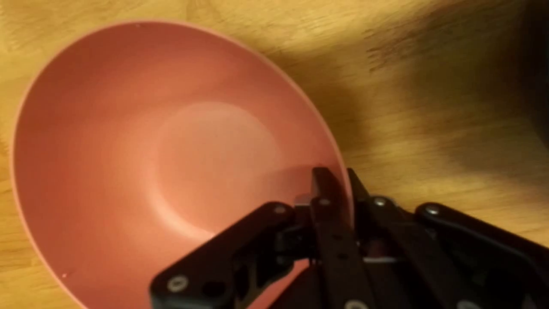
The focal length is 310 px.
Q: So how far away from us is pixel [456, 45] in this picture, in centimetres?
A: 16.2
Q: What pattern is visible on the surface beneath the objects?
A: The surface displays a light brown wood-grain pattern.
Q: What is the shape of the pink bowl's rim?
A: Rounded, roughly oval
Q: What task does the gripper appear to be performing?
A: The gripper appears to be grasping a pink bowl by its rim.
